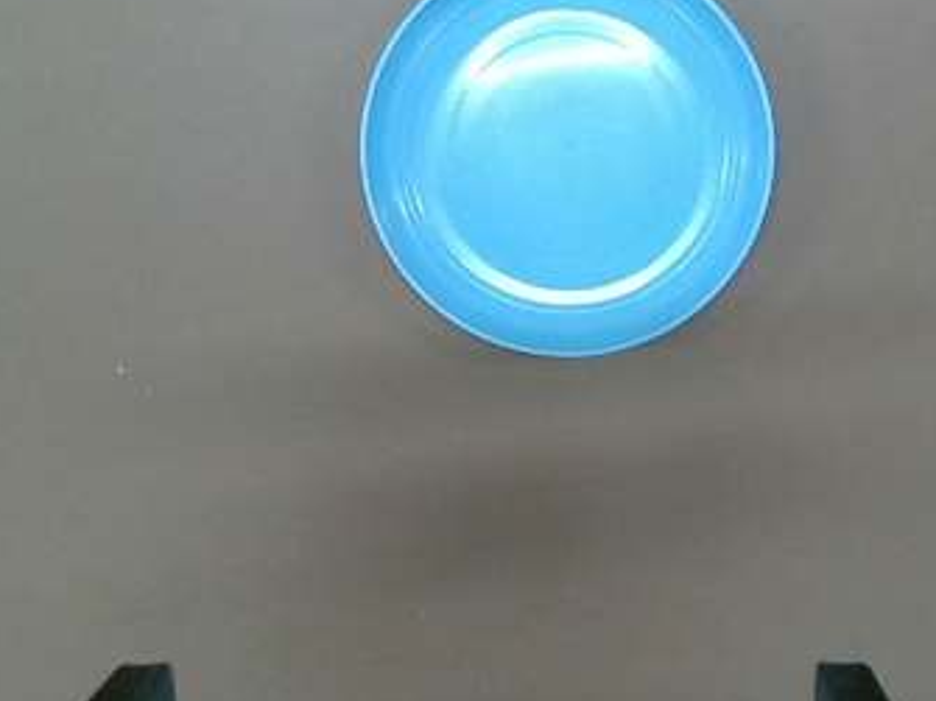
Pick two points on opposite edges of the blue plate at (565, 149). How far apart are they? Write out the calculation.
Physical size ≈ 19.9 cm
Opposite edges: (359, 149), (775, 149)
Size in pixels = 775 − 359 = 416 px
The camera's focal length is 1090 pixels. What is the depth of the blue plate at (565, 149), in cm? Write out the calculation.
Depth = focal length × physical size / size in pixels = 1090 × 19.9 / 416 = 52.1 cm
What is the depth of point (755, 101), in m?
0.518
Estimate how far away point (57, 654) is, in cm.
57.9
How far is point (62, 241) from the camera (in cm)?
54.5
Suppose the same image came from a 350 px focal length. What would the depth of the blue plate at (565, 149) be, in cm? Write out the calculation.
Depth = focal length × physical size / size in pixels = 350 × 19.9 / 416 = 16.7 cm
